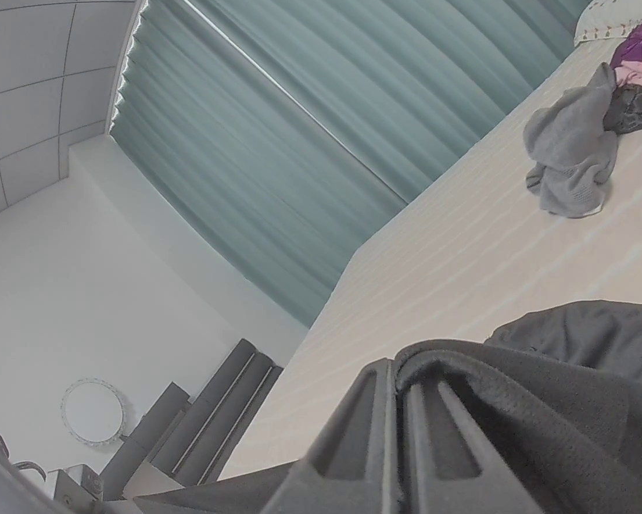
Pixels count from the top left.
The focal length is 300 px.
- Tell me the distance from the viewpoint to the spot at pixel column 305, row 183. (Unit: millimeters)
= 2026
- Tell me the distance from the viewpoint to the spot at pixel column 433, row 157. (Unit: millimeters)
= 1564
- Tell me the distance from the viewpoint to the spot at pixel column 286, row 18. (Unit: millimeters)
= 1441
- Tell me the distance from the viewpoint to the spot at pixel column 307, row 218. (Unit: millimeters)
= 2188
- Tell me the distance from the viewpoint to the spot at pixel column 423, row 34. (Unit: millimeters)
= 1203
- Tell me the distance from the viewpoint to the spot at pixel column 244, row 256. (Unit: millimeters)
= 2737
